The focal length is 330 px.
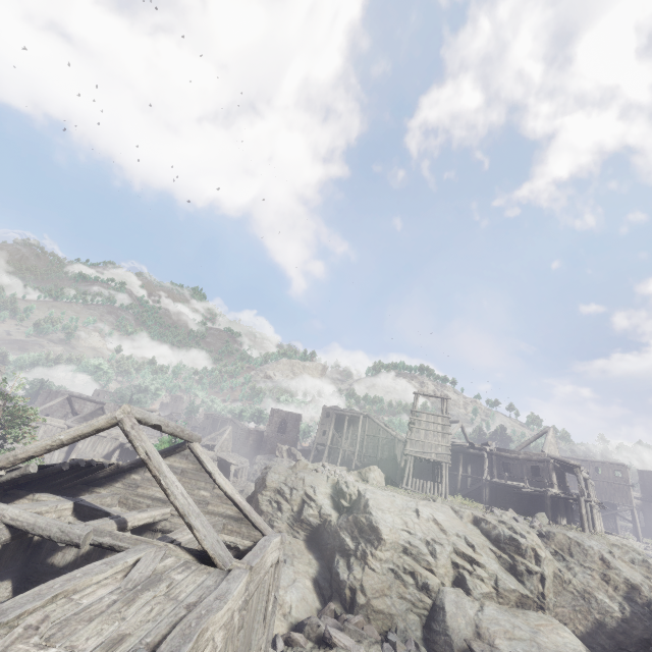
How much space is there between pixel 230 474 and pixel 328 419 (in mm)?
19174

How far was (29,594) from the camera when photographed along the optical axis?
516 centimetres

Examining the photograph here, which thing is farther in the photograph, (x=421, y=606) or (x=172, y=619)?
(x=421, y=606)

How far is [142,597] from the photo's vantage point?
588cm

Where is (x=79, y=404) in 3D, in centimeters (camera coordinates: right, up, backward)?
(-3865, -1240, -5122)

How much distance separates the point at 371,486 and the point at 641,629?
15336mm

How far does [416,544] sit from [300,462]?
9716 mm

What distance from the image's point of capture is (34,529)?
8.38m

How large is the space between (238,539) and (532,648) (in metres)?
13.6

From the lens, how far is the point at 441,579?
56.5ft

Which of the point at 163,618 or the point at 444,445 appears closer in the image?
the point at 163,618

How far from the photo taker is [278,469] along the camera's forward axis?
78.5ft

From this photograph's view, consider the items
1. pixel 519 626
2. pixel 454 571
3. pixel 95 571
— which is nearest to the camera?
pixel 95 571

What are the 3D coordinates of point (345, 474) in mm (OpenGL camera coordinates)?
(1555, -11602, -25516)

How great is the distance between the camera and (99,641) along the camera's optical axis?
463cm

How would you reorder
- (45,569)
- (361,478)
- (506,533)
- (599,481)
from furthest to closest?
(599,481), (361,478), (506,533), (45,569)

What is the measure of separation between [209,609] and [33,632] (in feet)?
8.90

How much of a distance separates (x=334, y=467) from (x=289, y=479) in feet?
19.8

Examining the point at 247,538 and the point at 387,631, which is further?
the point at 387,631

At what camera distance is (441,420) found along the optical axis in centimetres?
2869

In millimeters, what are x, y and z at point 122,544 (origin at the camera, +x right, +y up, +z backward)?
(-5319, -5719, -8531)

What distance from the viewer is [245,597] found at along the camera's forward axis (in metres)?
7.82

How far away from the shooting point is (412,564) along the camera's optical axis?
57.0 feet
